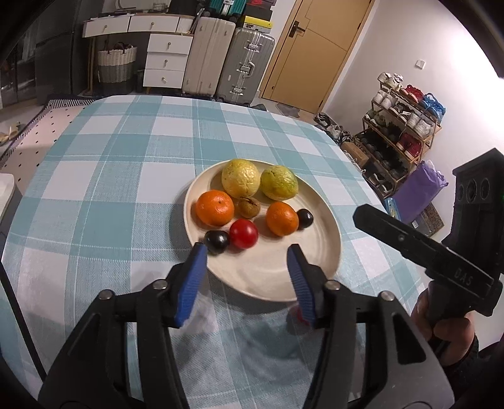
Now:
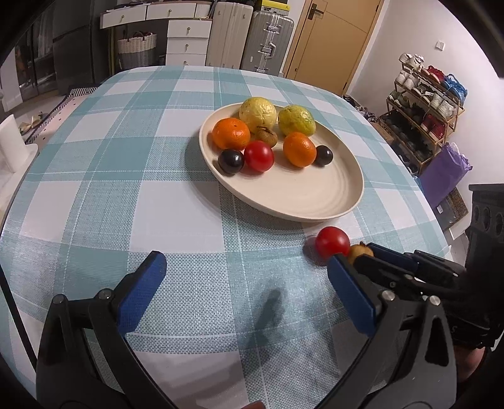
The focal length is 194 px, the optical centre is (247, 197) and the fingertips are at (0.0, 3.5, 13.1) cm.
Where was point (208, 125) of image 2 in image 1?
[192, 194]
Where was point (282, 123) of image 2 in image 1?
[265, 187]
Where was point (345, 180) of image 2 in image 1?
[324, 241]
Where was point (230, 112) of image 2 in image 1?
[212, 173]
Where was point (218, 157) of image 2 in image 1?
[204, 236]
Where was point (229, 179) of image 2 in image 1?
[216, 259]
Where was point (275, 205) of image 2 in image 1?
[261, 286]
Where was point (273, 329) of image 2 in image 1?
[264, 381]
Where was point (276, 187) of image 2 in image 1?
[260, 263]
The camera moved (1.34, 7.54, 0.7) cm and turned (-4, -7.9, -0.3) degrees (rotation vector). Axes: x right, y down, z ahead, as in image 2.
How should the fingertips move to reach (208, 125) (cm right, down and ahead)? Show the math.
In image 1: (192, 194)
Lens distortion: too large to triangulate
Depth by eye: about 23.8 cm
Right of the camera: about -5.1 cm
Down from the camera: about -9.4 cm
From the fingertips = (right, down, depth) - fingertips = (-5.1, -9.4, 23.8) - (0.0, 3.5, 13.1) = (-5.1, -12.9, 10.7) cm
Between the fingers? no
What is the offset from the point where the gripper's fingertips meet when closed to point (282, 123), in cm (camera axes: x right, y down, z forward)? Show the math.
In image 1: (265, 187)
Lens distortion: too large to triangulate
Depth by eye: about 27.2 cm
Right of the camera: about 5.3 cm
Down from the camera: about -11.1 cm
From the fingertips = (right, down, depth) - fingertips = (5.3, -11.1, 27.2) - (0.0, 3.5, 13.1) = (5.3, -14.6, 14.1) cm
Between the fingers? no
